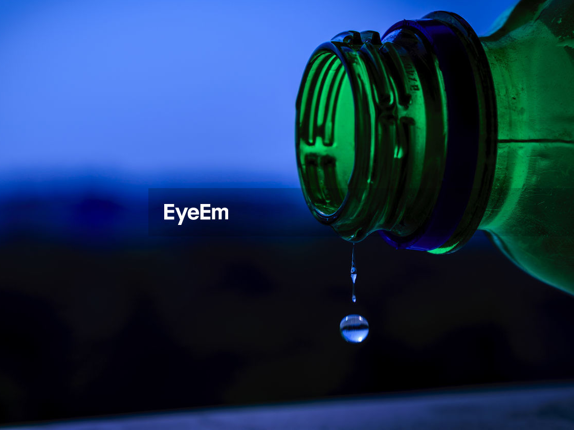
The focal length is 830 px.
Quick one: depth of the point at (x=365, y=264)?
The range from the camera to the point at (x=365, y=264) is 17.1 cm.
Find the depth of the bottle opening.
From the look of it, the bottle opening is 10.5 cm from the camera.
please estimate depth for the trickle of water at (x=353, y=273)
From the lens, the trickle of water at (x=353, y=273) is about 11.6 cm away.
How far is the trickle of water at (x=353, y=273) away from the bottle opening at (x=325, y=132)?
Straight-line distance, the trickle of water at (x=353, y=273) to the bottle opening at (x=325, y=132): 2.2 cm.
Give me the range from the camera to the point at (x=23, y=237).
The distance between the lens and the point at (x=23, y=237) is 16.2 cm.
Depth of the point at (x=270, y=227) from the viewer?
The camera is separated from the point at (x=270, y=227) by 16.9 cm.
